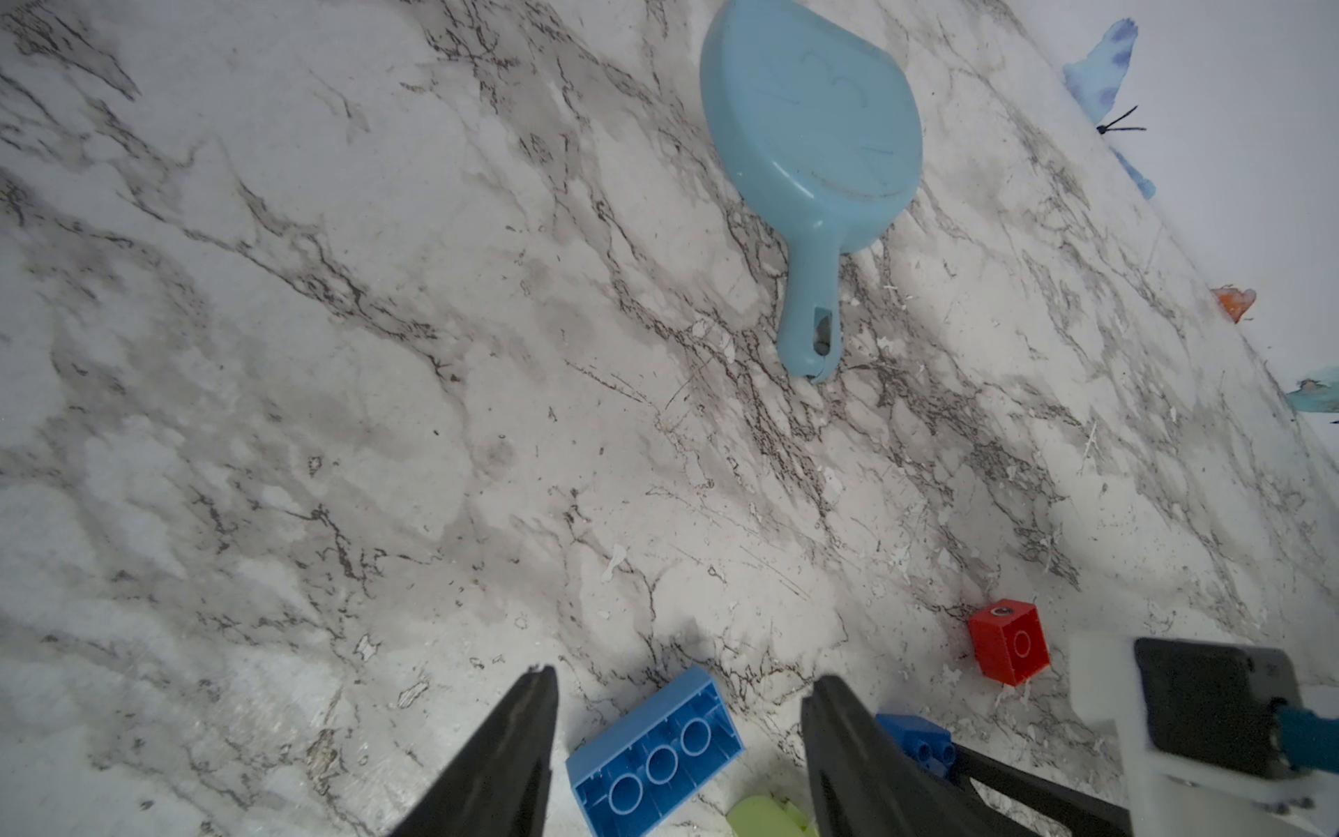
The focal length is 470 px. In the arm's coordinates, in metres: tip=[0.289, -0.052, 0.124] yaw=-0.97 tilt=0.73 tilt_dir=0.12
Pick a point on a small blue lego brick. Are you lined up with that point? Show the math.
Small blue lego brick: pixel (634, 774)
Going straight down, the gripper lands at: (573, 599)
Error right in the picture: about 0.023 m
Error up in the picture: about -0.060 m
Picture right, in the arm's axes = (cos(yaw), sin(yaw)) = (cos(-0.97), sin(-0.97)) = (0.565, -0.825)
Picture up, in the arm's axes = (-sin(yaw), cos(yaw)) = (0.825, 0.565)
Move = error right * picture right + error up * picture up = 0.023 * (0.565, -0.825) + (-0.060) * (0.825, 0.565) = (-0.037, -0.053) m
New position = tip + move = (0.289, -0.052) + (-0.037, -0.053) = (0.252, -0.105) m
Length of the move = sqrt((-0.037)^2 + (-0.053)^2) = 0.065 m
Lined up (within 0.02 m)? 0.065 >= 0.02, so no
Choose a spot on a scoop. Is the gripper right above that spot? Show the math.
Scoop: pixel (806, 97)
Going straight down, the gripper lands at: (573, 599)
Error right in the picture: about 0.109 m
Error up in the picture: about 0.235 m
Picture right, in the arm's axes = (cos(yaw), sin(yaw)) = (cos(-0.97), sin(-0.97)) = (0.565, -0.825)
Picture up, in the arm's axes = (-sin(yaw), cos(yaw)) = (0.825, 0.565)
Move = error right * picture right + error up * picture up = 0.109 * (0.565, -0.825) + 0.235 * (0.825, 0.565) = (0.255, 0.043) m
New position = tip + move = (0.289, -0.052) + (0.255, 0.043) = (0.544, -0.009) m
Length of the move = sqrt(0.255^2 + 0.043^2) = 0.259 m
Lined up (within 0.02 m)? 0.259 >= 0.02, so no
